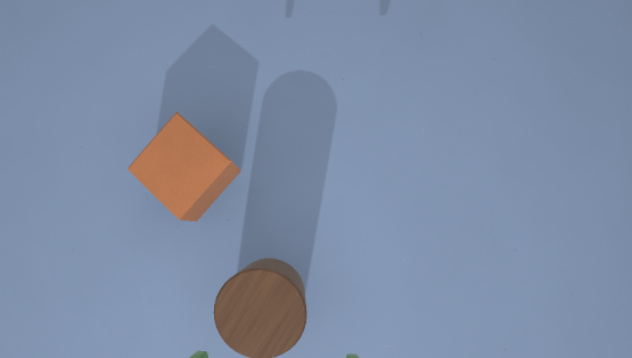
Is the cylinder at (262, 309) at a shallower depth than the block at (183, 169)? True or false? true
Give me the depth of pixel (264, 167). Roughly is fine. 206 mm
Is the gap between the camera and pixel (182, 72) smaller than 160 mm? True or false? false
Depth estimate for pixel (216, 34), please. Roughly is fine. 212 mm
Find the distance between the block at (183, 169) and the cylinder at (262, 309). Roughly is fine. 66 mm
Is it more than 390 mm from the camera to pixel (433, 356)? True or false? false
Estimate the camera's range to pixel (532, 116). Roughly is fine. 215 mm
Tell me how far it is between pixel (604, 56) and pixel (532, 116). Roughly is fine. 75 mm
